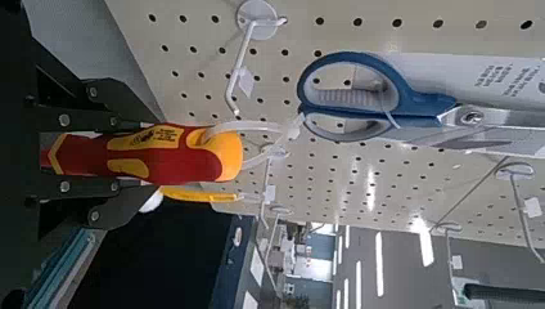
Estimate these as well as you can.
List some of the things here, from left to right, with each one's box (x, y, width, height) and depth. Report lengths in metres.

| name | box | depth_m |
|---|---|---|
| yellow tool | [159, 187, 101, 15] | 0.330 |
| blue-handled scissors | [297, 52, 248, 90] | 0.157 |
| white metal hook | [434, 221, 29, 64] | 0.461 |
| white metal hook | [496, 162, 49, 102] | 0.317 |

